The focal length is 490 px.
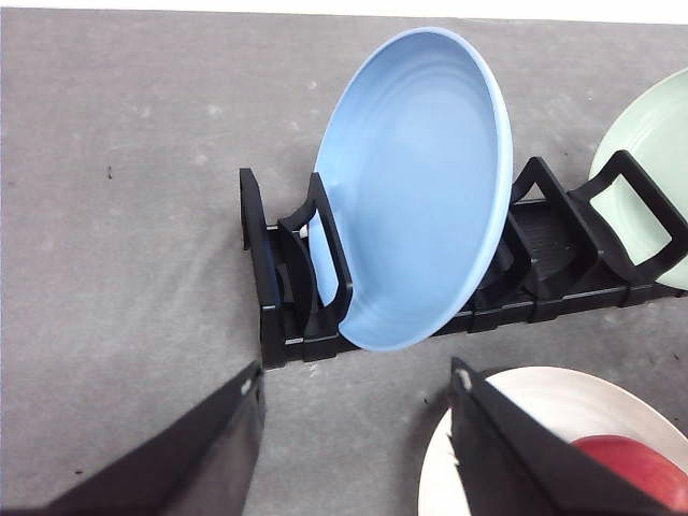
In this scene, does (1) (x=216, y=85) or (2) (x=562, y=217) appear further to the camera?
(1) (x=216, y=85)

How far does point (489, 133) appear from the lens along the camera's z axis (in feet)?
0.846

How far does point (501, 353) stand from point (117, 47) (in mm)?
519

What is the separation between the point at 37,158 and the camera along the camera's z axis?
0.432 meters

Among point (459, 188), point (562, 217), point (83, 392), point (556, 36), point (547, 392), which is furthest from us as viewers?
point (556, 36)

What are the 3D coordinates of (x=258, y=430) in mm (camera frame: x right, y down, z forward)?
(-23, 40, 114)

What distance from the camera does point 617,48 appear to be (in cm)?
71.4

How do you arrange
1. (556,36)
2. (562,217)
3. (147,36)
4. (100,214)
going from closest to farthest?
(562,217) → (100,214) → (147,36) → (556,36)

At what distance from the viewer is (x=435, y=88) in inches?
12.38

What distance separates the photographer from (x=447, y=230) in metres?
0.296

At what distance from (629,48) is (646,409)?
598 millimetres

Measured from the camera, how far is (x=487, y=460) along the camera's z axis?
94 millimetres

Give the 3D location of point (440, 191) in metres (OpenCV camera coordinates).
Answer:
(0.051, -0.041, 0.306)

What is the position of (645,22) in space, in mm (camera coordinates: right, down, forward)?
(460, -377, 782)

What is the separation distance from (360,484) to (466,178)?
19.8 cm

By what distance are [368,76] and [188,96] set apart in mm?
251

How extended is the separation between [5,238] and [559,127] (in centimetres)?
55.8

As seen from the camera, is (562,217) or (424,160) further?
(562,217)

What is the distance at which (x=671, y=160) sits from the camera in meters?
0.442

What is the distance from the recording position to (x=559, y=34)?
71.3 centimetres

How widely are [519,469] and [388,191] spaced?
0.285m

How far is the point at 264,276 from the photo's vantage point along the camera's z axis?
0.969 feet

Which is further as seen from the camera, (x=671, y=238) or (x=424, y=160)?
(x=671, y=238)
